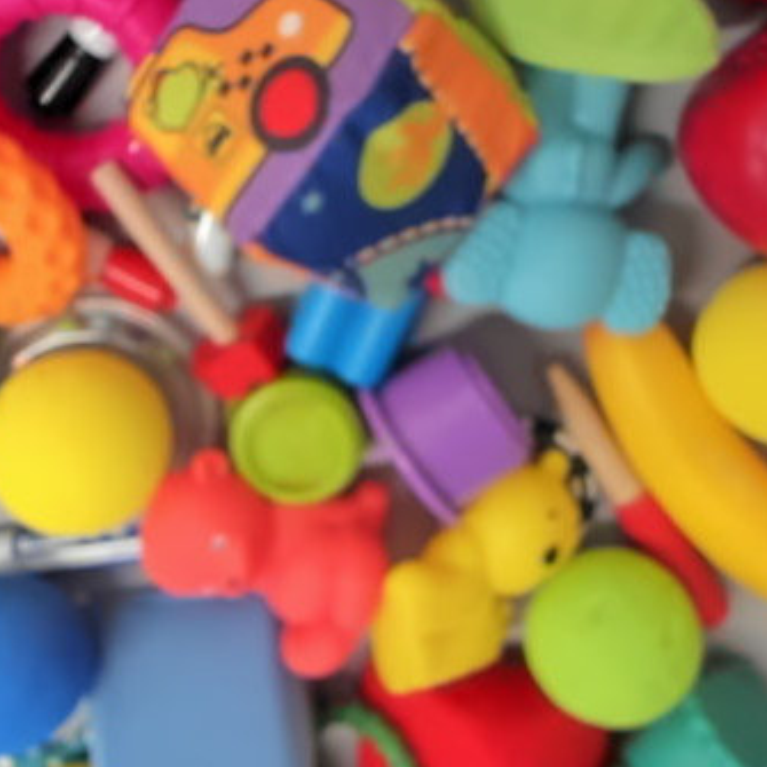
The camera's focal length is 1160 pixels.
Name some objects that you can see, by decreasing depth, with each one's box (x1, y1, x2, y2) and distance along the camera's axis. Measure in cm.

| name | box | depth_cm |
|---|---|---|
| red animal figurine | [142, 449, 389, 678] | 39.6 |
| purple toy cup | [359, 348, 531, 522] | 38.2 |

